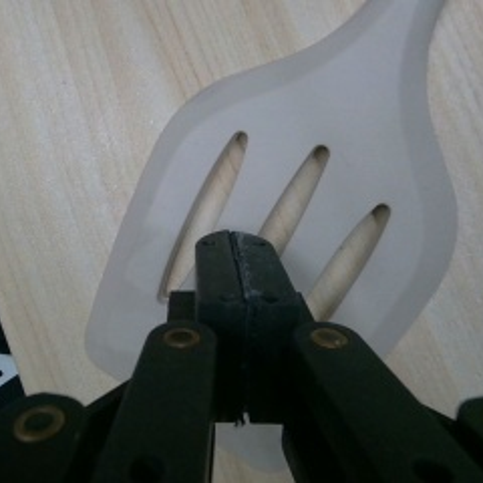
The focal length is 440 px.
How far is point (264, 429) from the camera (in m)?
0.095
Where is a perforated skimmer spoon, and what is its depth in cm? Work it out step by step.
Pixel: (316, 119)
Endpoints: (133, 195), (446, 178)
Size in pixels = √((446 - 133)² + (195 - 178)²) = 313 px
Physical size ≈ 7.9 cm
Depth = focal length × physical size / size in pixels = 440 × 7.9 / 313 = 11.1 cm
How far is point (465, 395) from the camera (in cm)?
10.4
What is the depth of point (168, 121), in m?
0.119
